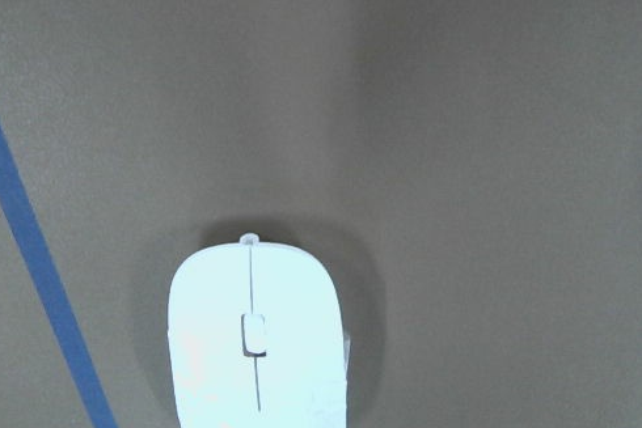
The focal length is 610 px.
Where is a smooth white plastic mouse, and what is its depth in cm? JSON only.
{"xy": [258, 355], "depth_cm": 19.7}
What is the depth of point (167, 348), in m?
0.227
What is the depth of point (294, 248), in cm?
19.0
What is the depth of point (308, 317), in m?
0.193
